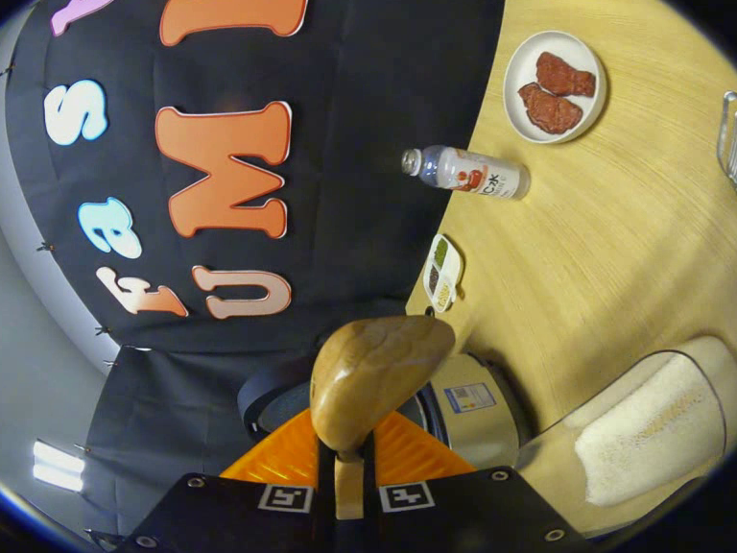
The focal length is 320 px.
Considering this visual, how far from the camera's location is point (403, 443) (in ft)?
0.33

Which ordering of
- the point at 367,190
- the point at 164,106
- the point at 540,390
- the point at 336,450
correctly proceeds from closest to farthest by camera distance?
the point at 336,450 → the point at 540,390 → the point at 164,106 → the point at 367,190

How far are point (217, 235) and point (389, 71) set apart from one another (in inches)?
22.18

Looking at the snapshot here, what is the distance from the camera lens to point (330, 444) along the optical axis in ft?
0.31

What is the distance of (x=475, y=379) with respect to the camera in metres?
0.35

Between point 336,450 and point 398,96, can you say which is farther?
point 398,96

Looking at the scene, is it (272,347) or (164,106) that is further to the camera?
(272,347)

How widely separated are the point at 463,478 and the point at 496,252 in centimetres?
45.7

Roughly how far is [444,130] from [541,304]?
1.370 feet

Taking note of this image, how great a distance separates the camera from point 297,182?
60.6 centimetres

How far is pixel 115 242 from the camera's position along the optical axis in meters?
0.64

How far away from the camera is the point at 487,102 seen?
0.45 meters

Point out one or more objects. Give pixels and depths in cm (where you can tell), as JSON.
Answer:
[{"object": "clear rice container", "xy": [652, 424]}, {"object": "plate", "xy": [555, 86], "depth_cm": 26.2}, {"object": "wooden table", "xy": [619, 237]}]

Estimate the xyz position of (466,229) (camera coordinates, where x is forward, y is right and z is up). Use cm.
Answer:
(57.4, 19.4, 10.1)

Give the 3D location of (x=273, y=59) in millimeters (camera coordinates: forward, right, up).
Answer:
(387, -154, 427)

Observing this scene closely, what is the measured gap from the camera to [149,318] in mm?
862

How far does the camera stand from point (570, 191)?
301 mm

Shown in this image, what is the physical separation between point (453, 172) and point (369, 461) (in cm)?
35.6
